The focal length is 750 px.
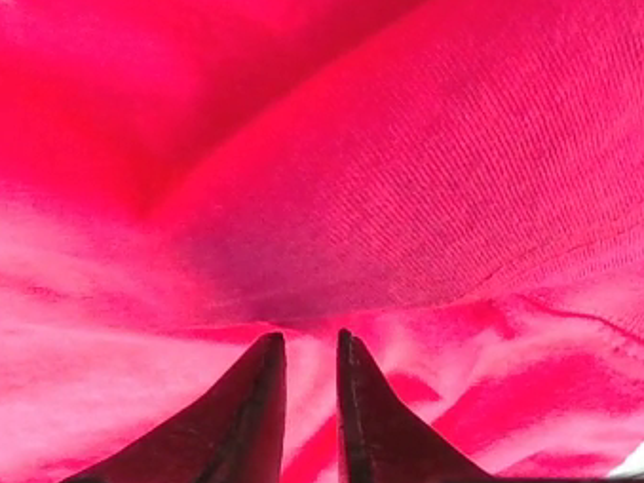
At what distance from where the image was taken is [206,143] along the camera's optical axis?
111 mm

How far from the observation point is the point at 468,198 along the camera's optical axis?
9.9 cm

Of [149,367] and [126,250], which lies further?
[149,367]

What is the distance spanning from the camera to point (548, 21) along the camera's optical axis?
0.089 metres

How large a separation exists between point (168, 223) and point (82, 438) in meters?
0.100

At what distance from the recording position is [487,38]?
0.090 meters

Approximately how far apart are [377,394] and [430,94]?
0.044 m

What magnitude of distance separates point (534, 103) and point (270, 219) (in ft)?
0.119

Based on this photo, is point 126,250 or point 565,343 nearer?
point 126,250

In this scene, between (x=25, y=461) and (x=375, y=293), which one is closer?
(x=375, y=293)

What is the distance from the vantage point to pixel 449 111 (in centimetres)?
9.1

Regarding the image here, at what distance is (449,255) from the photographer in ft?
0.349

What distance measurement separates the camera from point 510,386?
18.3cm

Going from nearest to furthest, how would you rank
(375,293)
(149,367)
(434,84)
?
(434,84)
(375,293)
(149,367)

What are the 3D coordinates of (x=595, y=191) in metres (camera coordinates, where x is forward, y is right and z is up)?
(0.107, 0.039, 0.007)

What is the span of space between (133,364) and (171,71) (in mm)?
76

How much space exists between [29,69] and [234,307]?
0.144ft

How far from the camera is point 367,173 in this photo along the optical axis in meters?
0.093

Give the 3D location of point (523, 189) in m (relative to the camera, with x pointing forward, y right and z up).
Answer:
(0.101, 0.027, 0.007)

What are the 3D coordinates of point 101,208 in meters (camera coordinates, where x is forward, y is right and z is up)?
(0.099, -0.029, 0.004)

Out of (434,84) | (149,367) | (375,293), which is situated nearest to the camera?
(434,84)

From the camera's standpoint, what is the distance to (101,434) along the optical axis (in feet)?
0.584

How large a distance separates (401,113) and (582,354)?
0.111 metres
